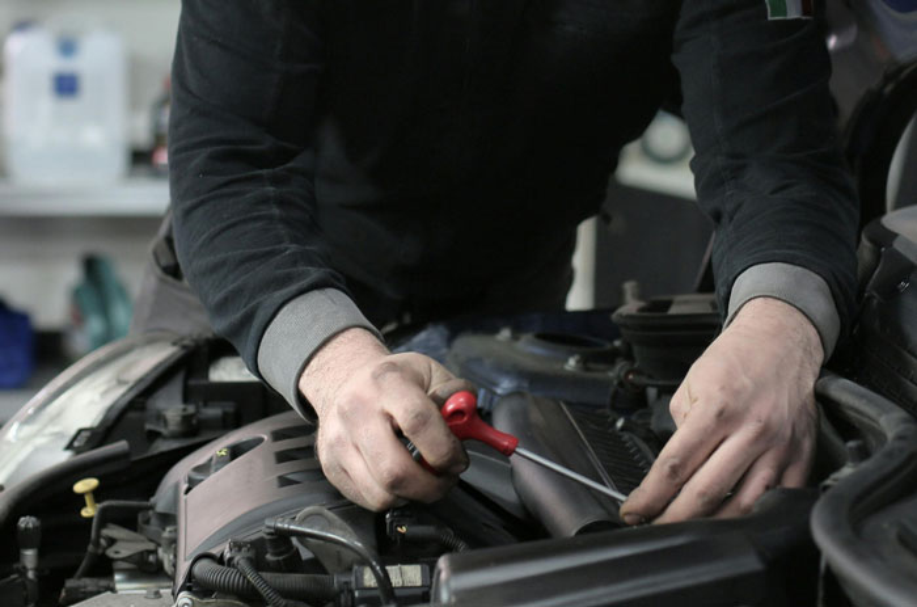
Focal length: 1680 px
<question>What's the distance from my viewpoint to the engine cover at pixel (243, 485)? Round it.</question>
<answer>Approx. 125 cm</answer>
